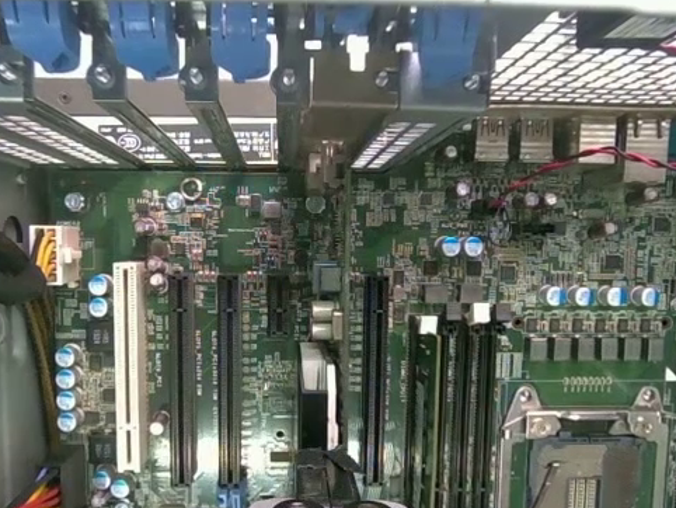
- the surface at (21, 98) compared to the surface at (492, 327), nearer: The surface at (21, 98).
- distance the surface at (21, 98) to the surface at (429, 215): 16.3 centimetres.
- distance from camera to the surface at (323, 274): 17.1 centimetres.
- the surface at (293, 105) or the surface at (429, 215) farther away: The surface at (429, 215).
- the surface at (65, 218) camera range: 22.3 centimetres.
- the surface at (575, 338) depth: 24.4 centimetres.
